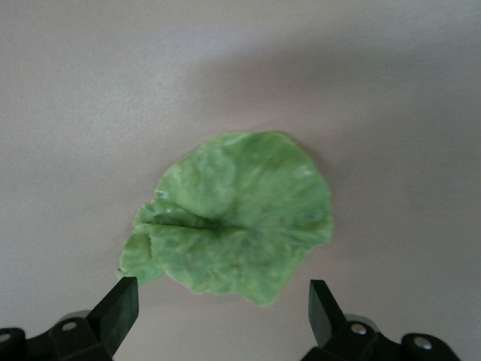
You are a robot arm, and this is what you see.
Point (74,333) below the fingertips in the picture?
yes
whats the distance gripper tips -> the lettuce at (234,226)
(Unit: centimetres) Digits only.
4.1
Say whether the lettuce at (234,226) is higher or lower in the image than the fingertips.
higher
